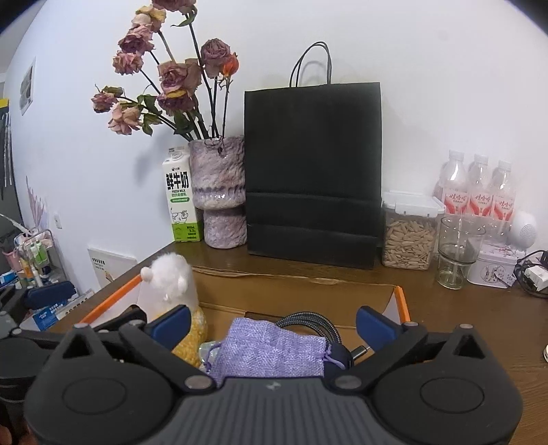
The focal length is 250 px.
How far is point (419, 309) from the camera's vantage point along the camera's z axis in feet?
1.069

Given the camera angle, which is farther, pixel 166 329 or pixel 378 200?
pixel 378 200

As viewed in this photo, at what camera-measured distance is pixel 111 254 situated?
956 millimetres

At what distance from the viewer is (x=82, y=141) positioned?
780mm

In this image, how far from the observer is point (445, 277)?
0.371 meters

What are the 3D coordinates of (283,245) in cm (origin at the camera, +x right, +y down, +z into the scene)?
(1.7, -0.4, 49.8)

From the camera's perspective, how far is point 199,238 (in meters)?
0.609

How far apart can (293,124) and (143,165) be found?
541 mm

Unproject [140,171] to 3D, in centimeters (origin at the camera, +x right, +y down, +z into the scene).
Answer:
(-43.6, -24.5, 71.9)

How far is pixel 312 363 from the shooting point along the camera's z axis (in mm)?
198

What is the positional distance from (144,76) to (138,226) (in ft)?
1.696

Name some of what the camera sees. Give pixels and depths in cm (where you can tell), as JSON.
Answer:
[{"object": "braided cable", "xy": [315, 322]}, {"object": "desk", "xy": [462, 308], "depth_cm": 31.1}, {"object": "purple pouch", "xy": [270, 348], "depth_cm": 20.6}, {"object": "cardboard box", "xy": [399, 301], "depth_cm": 24.4}]

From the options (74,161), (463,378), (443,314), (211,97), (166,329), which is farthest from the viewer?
(74,161)

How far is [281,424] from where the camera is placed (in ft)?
0.136

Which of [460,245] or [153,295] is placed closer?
[153,295]

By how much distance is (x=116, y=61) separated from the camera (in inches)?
13.74

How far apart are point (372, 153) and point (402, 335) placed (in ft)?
1.176

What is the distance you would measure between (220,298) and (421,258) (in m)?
0.357
